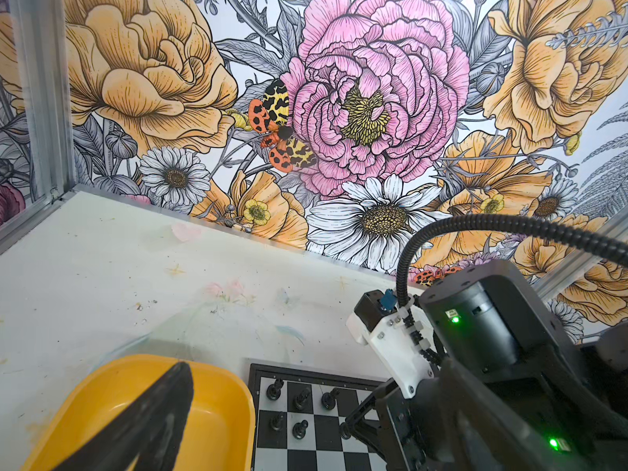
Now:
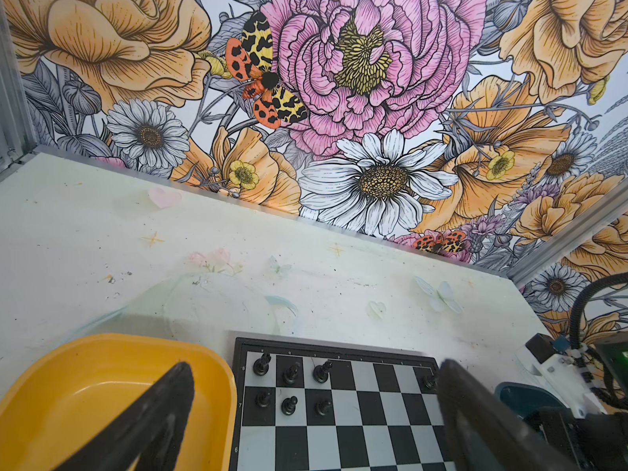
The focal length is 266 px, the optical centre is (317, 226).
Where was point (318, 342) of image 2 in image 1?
[325, 370]
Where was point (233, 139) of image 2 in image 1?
[250, 181]
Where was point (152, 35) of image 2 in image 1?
[188, 96]
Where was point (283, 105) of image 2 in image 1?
[295, 153]
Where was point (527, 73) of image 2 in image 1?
[508, 129]
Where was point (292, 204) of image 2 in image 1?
[299, 239]
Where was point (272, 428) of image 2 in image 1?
[285, 451]
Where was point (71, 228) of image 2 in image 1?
[105, 259]
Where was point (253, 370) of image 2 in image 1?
[267, 395]
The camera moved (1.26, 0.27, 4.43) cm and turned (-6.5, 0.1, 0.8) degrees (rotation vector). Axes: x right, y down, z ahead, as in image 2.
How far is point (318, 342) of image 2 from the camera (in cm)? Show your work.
Match in image 1: (325, 370)
Lens distortion: small, but non-square pixels can throw off triangulation
Estimated depth ≈ 39.4 cm
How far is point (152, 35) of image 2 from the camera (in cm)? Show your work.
Match in image 1: (188, 96)
Lens distortion: small, but non-square pixels can throw off triangulation
Estimated depth ≈ 38.2 cm
